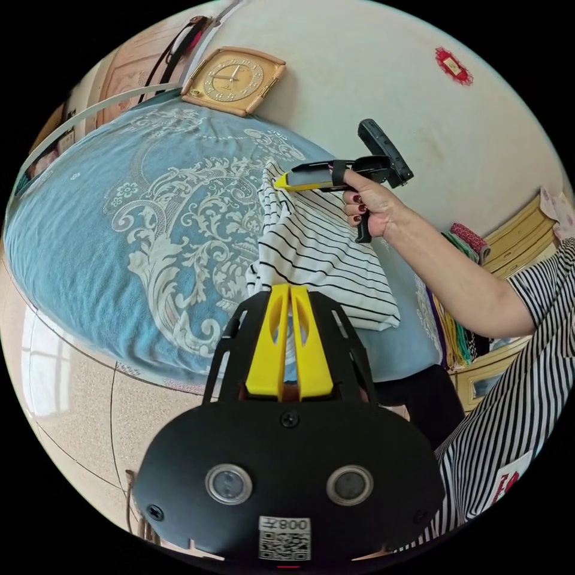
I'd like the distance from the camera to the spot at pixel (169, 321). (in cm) 16
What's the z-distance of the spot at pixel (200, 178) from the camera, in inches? 11
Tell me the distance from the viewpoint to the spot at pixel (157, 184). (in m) 0.22
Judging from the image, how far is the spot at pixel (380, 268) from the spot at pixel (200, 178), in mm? 471
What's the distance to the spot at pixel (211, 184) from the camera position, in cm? 29
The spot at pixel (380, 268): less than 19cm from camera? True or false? False
